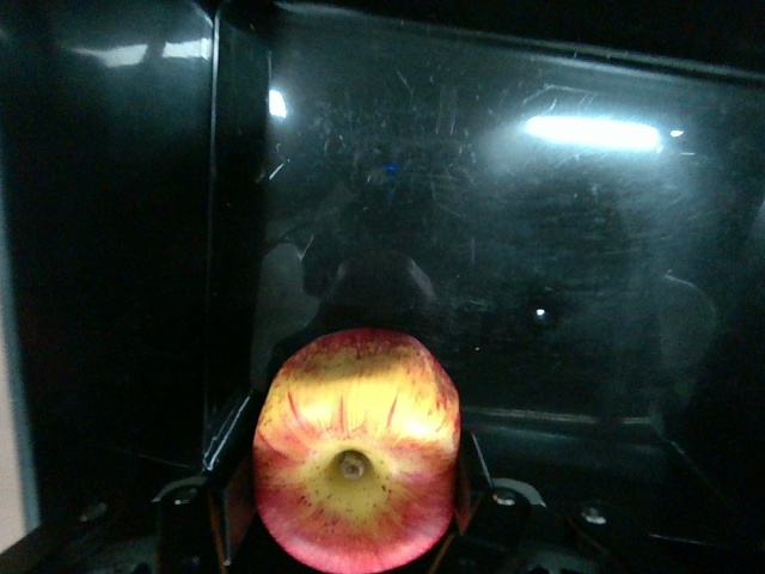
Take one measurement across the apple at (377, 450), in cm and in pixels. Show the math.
Physical size ≈ 5.9 cm
Endpoints: (254, 450), (457, 450)
Size in the image = 457 - 254 = 203 px
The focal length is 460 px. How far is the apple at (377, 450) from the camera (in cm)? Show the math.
Distance from the camera = focal length * physical size / size in the image = 460 * 5.9 / 203 = 13.4 cm
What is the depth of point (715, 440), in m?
0.22
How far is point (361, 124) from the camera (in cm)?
18.6
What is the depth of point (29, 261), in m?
0.11
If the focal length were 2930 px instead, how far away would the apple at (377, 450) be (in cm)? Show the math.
Distance from the camera = focal length * physical size / size in the image = 2930 * 5.9 / 203 = 85.2 cm
